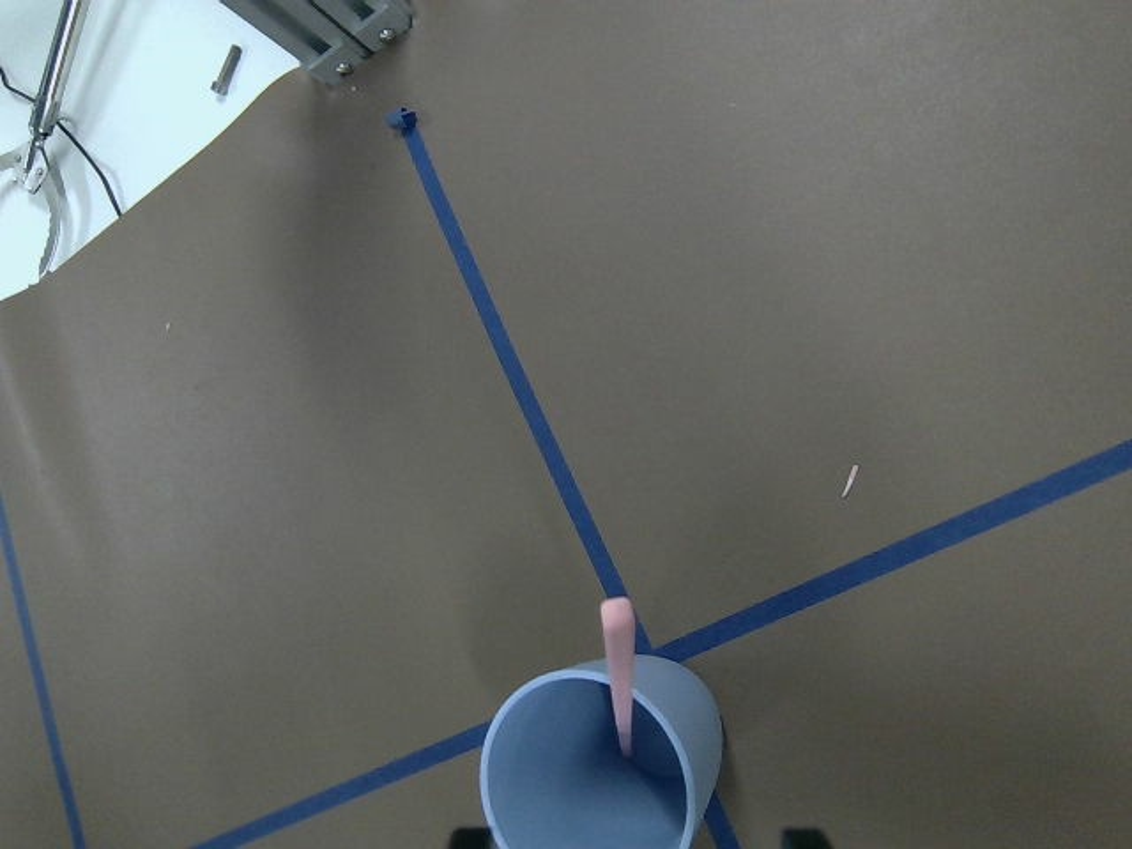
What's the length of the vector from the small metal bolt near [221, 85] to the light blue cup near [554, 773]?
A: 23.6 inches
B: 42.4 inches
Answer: A: 23.6 inches
